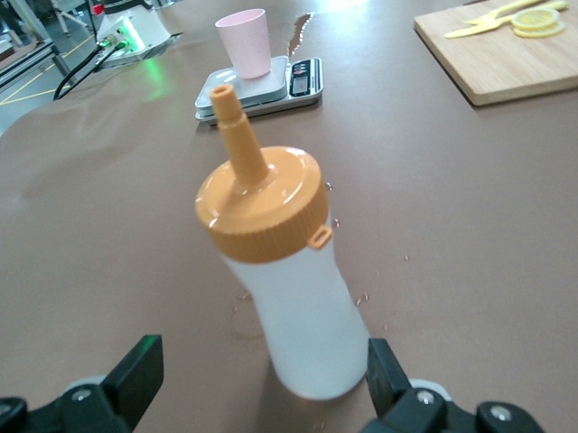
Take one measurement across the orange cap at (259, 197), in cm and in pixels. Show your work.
Real size ≈ 6.2 cm
Endpoints: (232, 87), (275, 259)
Apparent size = √((275 - 232)² + (259 - 87)²) = 177 px
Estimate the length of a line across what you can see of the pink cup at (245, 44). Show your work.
Real size ≈ 6.4 cm
Endpoints: (227, 51), (267, 38)
Apparent size = √((267 - 227)² + (51 - 38)²) = 42 px
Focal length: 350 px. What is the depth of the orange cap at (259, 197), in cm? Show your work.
Depth = focal length · real size / apparent size = 350 · 6.2 / 177 = 12.3 cm
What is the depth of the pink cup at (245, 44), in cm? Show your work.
Depth = focal length · real size / apparent size = 350 · 6.4 / 42 = 53.3 cm
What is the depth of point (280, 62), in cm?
58.9
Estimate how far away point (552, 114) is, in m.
0.377
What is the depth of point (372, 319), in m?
0.257
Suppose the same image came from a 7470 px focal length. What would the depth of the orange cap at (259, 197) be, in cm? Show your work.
Depth = focal length · real size / apparent size = 7470 · 6.2 / 177 = 261.7 cm
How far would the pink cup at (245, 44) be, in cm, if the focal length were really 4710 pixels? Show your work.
Depth = focal length · real size / apparent size = 4710 · 6.4 / 42 = 717.7 cm
